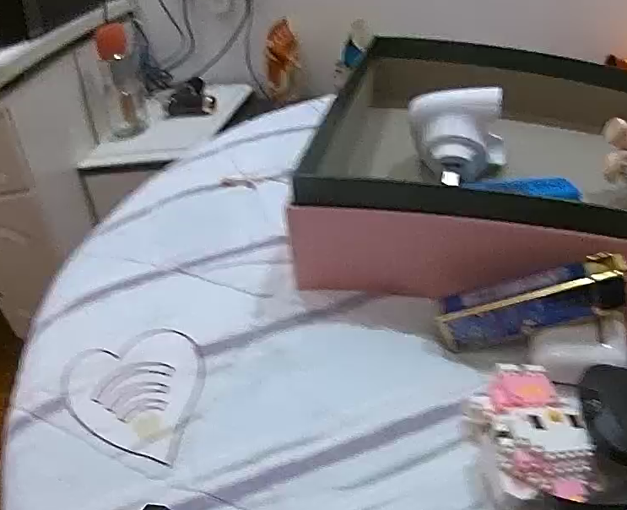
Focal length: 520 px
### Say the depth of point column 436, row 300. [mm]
228 mm

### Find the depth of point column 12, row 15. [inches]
35.0 in

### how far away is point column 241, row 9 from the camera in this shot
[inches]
45.7 in

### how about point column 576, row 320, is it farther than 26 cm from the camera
no

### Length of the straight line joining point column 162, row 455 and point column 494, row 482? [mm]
118 mm

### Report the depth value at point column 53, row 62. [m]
0.926 m

